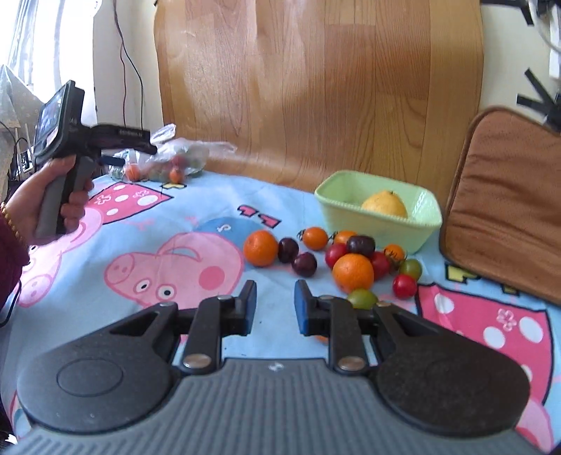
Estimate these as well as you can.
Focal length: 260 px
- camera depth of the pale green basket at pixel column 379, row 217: 28.3 cm
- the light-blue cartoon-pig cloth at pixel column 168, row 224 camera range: 35.8 cm
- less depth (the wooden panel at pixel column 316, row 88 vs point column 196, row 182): the wooden panel at pixel column 316, row 88
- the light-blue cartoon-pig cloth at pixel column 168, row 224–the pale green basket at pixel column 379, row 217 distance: 28.3 cm
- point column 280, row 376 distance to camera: 5.2 cm
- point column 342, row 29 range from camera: 33.1 cm
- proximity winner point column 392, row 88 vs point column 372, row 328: point column 372, row 328
